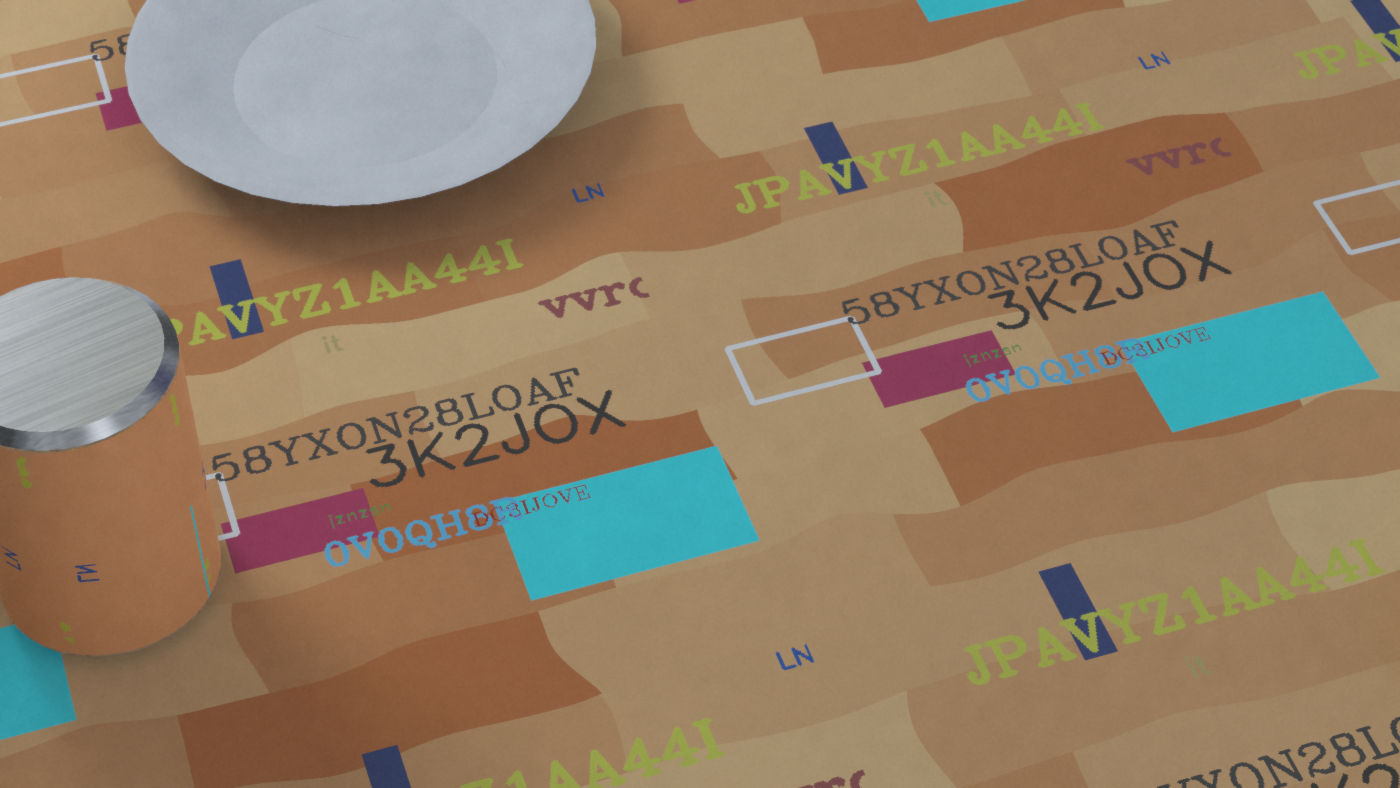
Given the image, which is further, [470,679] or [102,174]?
[102,174]

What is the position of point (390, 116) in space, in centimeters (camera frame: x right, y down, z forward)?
(-12.0, -10.8, 115.3)

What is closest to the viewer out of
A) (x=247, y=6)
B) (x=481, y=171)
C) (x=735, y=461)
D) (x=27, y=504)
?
(x=27, y=504)

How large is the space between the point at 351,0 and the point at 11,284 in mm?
193

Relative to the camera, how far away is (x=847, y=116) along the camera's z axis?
1156 mm

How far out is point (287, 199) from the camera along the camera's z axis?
1.10 metres

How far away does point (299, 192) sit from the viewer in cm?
110.3

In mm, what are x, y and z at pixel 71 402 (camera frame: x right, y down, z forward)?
(-192, 3, 908)

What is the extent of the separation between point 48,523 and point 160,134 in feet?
0.79

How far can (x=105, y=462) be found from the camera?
35.84 inches

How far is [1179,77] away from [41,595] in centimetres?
49.2

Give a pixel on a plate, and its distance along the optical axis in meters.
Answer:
(355, 90), 1.163 meters

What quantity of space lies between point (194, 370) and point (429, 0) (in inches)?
8.38

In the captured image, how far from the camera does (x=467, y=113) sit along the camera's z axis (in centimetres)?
115.3

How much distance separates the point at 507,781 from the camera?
94.5cm

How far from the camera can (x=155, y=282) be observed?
3.603 feet

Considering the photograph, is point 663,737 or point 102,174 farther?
point 102,174

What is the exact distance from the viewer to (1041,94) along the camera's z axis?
116.4 centimetres
